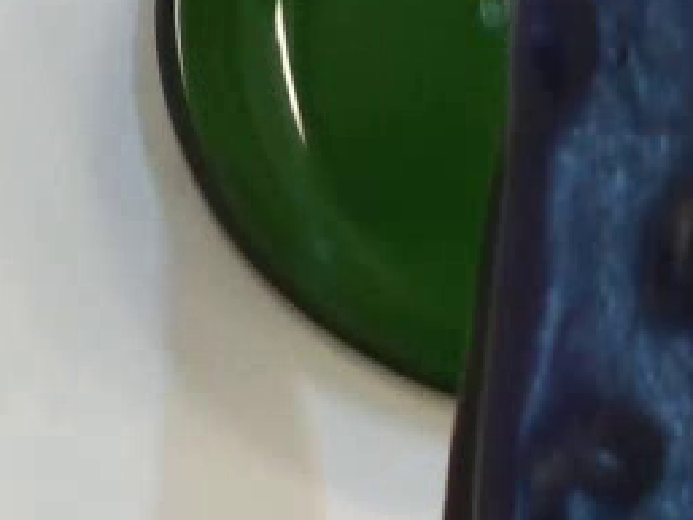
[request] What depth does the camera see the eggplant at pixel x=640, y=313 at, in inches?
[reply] About 6.2 inches.
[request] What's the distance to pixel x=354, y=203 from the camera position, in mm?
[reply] About 418 millimeters.
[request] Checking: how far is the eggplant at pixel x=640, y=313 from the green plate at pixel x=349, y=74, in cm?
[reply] About 28.3 centimeters.
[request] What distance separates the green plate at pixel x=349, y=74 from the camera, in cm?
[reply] About 43.3 centimeters.
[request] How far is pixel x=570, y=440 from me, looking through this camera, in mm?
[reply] About 154 millimeters.
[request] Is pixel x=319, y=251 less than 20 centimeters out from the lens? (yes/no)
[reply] No.
